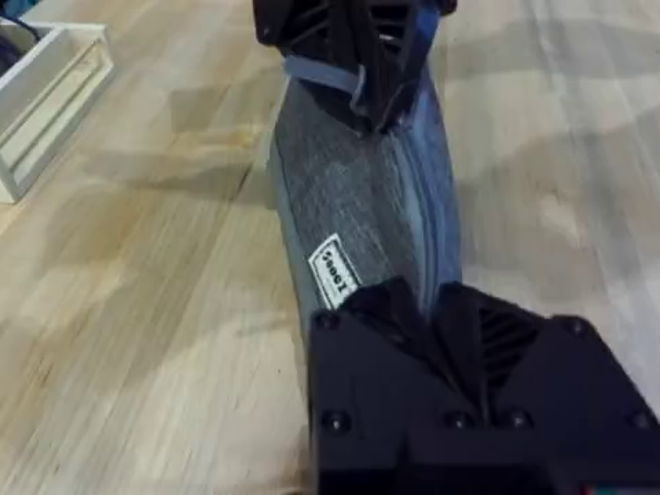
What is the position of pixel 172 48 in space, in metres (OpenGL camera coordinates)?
(-0.152, 0.192, -0.477)

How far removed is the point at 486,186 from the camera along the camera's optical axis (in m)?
0.347

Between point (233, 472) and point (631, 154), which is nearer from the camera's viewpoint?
point (233, 472)

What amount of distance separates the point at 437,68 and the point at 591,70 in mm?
133

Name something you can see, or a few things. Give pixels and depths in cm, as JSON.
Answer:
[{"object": "wooden tray", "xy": [0, 117], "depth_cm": 34.3}, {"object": "bag", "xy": [358, 193], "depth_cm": 23.1}]

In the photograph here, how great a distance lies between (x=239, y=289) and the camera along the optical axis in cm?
28.1

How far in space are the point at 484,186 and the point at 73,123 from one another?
1.024 feet

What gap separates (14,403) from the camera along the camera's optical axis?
231 mm

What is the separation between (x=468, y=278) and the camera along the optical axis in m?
0.291

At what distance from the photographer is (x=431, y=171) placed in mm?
223

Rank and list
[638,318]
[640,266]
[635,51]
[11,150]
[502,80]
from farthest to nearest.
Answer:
[635,51]
[502,80]
[11,150]
[640,266]
[638,318]

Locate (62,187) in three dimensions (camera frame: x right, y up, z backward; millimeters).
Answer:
(-185, 42, -336)

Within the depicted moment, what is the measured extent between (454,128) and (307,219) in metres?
0.192

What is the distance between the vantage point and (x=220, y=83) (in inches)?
17.08

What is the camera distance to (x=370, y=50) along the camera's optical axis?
0.718 feet

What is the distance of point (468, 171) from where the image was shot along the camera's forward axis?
0.358m

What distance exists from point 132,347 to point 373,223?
0.459 feet

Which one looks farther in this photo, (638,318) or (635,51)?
(635,51)
